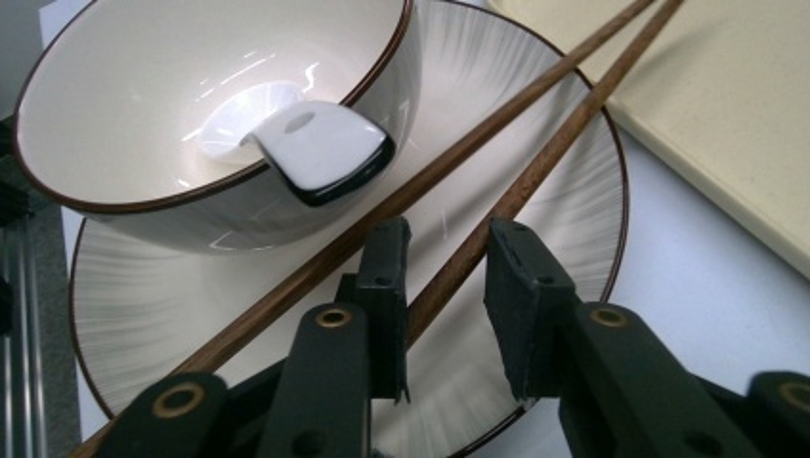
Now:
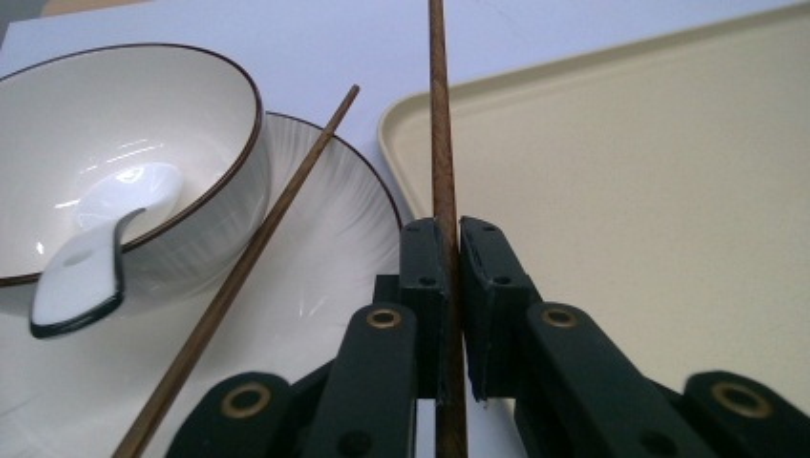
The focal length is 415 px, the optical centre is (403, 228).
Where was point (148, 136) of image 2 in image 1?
[246, 50]
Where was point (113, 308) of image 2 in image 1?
[392, 153]
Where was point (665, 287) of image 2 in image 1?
out of view
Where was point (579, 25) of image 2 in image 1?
out of view
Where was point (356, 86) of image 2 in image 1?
out of view
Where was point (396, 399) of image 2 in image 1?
on the gripper
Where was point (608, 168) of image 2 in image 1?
out of view
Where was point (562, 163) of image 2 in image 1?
out of view
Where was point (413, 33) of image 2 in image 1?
out of view
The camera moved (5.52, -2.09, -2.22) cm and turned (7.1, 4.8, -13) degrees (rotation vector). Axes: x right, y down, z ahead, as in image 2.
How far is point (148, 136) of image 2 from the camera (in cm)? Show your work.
Same point in image 1: (246, 50)
Lens distortion: small
Corrected for the turn = (246, 50) rotated by (-7.1, -4.8, 13) degrees = (252, 70)
Shift in x = 252 − 148 = 104 px
Pixels from centre = 252 − 403 = -151 px
Depth = (focal length × move right − pixels from centre × move ahead) / shift = (415 × 5.52 − (-151) × (-2.22)) / 104 = (2290.8 − 335.22) / 104 = 1955.58 / 104 = 18.8 cm
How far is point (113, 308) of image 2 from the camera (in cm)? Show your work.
Same point in image 1: (392, 153)
Lens distortion: small
Corrected for the turn = (392, 153) rotated by (-7.1, -4.8, 13) degrees = (369, 200)
Shift in x = 369 − 113 = 256 px
Pixels from centre = 369 − 403 = -34 px
Depth = (focal length × move right − pixels from centre × move ahead) / shift = (415 × 5.52 − (-34) × (-2.22)) / 256 = (2290.8 − 75.48) / 256 = 2215.32 / 256 = 8.7 cm
